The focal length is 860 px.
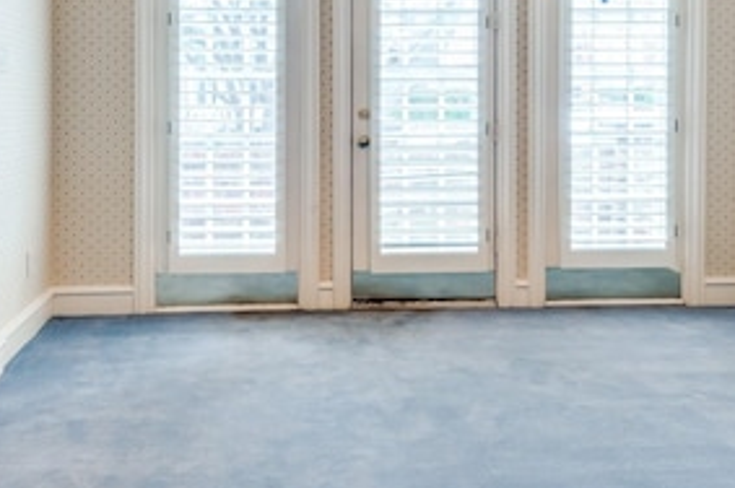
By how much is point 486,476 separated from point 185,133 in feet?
9.50

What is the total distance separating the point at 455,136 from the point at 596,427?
223 centimetres

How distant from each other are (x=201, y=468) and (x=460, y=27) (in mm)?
3004

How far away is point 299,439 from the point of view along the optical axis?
10.2ft

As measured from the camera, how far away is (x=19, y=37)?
4146 mm

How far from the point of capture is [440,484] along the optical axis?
271 cm

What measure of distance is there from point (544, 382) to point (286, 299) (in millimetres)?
1870

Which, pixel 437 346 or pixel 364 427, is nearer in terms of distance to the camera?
pixel 364 427

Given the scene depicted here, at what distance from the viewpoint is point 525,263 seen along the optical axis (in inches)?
200

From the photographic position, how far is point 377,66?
4891 millimetres

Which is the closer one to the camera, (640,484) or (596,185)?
(640,484)

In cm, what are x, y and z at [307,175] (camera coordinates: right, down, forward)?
(-33, -40, 495)

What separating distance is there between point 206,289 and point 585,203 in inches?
89.1

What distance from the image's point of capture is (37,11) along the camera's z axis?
4466 mm

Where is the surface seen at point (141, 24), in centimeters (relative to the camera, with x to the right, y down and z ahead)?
(-126, -124, 480)

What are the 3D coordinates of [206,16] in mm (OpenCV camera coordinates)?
(-905, -1291, 4821)

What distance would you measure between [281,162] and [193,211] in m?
0.57

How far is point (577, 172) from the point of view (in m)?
5.02

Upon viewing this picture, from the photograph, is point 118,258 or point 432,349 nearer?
point 432,349

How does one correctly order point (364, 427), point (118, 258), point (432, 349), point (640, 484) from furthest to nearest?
point (118, 258)
point (432, 349)
point (364, 427)
point (640, 484)

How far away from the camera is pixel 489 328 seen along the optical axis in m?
4.63

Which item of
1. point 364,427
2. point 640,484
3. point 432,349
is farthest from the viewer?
point 432,349

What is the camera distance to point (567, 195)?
5.03 metres
